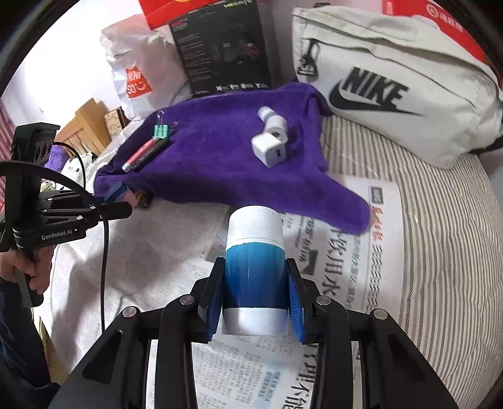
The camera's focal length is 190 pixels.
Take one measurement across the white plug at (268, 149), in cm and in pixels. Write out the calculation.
Actual size ≈ 4.3 cm
Endpoints: (255, 136), (282, 162)
Size in the image = √((282 - 255)² + (162 - 136)²) = 37 px
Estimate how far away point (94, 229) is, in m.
0.222
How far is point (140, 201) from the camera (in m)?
0.221
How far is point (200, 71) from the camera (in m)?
0.350
